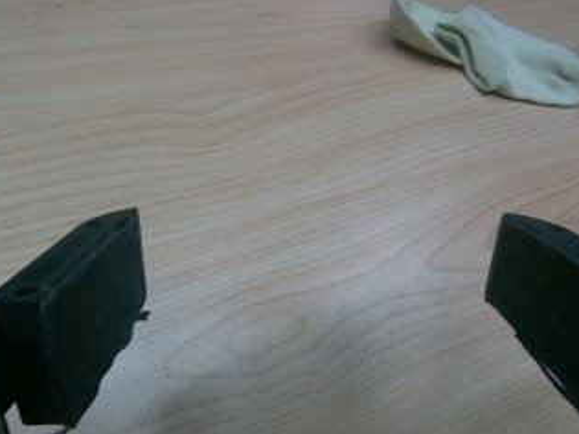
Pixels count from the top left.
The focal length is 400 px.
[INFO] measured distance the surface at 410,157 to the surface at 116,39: 19.6cm.
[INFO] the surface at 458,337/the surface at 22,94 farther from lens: The surface at 22,94.
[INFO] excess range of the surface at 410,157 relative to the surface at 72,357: 12.7cm.
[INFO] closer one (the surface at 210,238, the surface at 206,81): The surface at 210,238.
